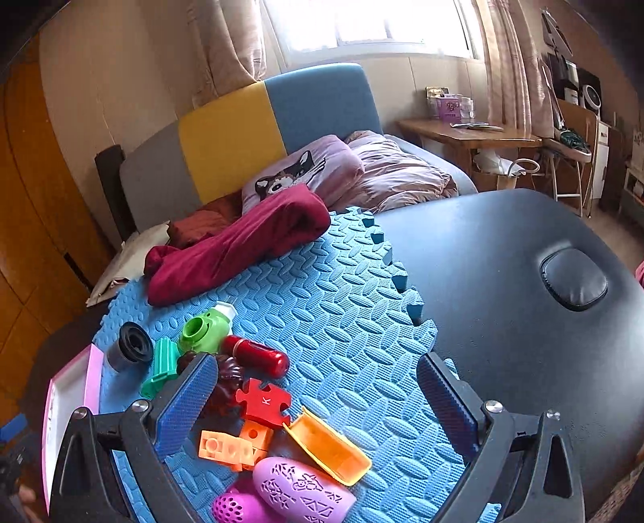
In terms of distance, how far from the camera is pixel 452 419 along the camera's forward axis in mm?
68

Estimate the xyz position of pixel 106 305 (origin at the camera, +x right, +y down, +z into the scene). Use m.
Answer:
(-0.563, 0.067, 0.483)

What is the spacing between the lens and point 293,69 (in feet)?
2.724

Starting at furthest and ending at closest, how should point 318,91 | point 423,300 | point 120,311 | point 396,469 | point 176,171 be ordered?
point 176,171 > point 318,91 > point 120,311 > point 423,300 > point 396,469

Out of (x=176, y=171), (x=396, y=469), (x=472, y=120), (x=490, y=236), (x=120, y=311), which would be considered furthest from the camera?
(x=472, y=120)

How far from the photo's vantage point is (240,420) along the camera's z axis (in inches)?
7.33

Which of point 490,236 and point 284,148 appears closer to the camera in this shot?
point 490,236

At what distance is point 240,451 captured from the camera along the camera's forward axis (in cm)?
13.0

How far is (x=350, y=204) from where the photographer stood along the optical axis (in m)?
0.507

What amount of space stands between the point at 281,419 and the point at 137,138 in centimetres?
137.0

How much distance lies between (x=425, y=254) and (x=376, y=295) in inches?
4.30

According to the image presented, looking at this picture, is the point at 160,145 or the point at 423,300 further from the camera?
the point at 160,145

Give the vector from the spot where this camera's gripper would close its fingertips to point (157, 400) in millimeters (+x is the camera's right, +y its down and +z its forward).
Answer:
(-57, 6, -63)

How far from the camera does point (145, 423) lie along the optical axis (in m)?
0.055

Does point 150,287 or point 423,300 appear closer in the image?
point 423,300

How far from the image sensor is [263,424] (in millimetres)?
162

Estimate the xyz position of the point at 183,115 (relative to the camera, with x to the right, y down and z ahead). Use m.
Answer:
(-0.568, -0.705, 0.764)

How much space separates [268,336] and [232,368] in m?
0.066

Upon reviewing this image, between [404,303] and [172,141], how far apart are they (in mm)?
1007

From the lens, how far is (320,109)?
0.731 m

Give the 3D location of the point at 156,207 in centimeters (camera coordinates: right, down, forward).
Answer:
(-67.7, -30.8, 85.6)

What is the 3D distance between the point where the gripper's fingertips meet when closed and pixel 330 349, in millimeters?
99

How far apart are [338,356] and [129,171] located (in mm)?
1153

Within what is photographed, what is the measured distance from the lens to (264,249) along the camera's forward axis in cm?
32.8

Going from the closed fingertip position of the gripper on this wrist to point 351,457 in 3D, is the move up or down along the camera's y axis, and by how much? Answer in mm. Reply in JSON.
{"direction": "down", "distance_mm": 78}

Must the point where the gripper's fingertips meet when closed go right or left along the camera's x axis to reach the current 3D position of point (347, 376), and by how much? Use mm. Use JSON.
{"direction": "right", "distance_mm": 25}

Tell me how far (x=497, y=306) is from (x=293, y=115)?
854mm
